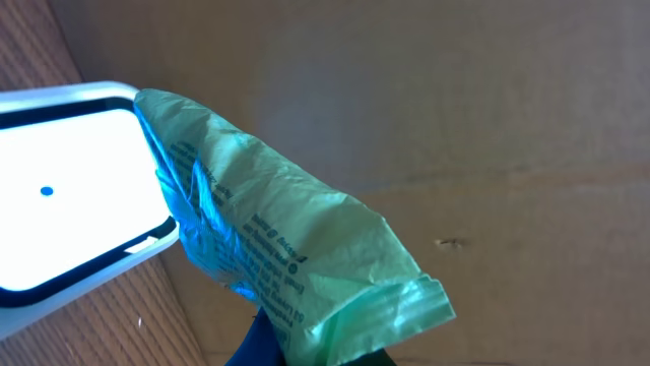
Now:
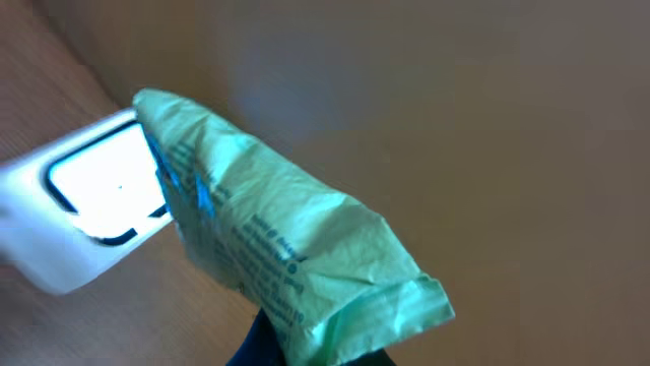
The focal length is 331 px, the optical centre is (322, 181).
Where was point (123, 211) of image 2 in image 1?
[43, 242]
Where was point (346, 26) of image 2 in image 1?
[470, 89]
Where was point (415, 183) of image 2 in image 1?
[459, 294]
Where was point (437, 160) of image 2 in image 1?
[500, 277]
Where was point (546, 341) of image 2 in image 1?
out of view
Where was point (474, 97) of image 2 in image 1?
[583, 225]
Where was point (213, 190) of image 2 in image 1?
moved
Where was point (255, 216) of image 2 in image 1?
moved
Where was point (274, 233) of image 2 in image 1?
moved
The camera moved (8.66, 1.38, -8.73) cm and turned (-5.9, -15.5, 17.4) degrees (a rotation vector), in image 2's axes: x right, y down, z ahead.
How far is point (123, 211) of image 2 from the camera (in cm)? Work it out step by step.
Same point in image 1: (43, 242)
Lens distortion: small
With the camera's turn undone = (43, 242) rotated by (5.9, 15.5, -17.4) degrees = (193, 256)
Parallax in x = 193 − 123 = 70 px
Pixels from centre = 193 − 322 = -129 px
Depth = (focal length × move right − pixels from centre × move ahead) / parallax = (331 × 8.66 − (-129) × (-8.73)) / 70 = (2866.46 − 1126.17) / 70 = 1740.29 / 70 = 24.9 cm
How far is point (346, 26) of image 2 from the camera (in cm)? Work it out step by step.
Same point in image 1: (470, 89)
Lens distortion: small
With the camera's turn undone = (470, 89) rotated by (5.9, 15.5, -17.4) degrees = (554, -34)
Parallax in x = 554 − 346 = 208 px
Pixels from centre = 554 − 322 = 232 px
Depth = (focal length × move right − pixels from centre × move ahead) / parallax = (331 × 8.66 − 232 × (-8.73)) / 208 = (2866.46 − (-2025.36)) / 208 = 4891.82 / 208 = 23.5 cm
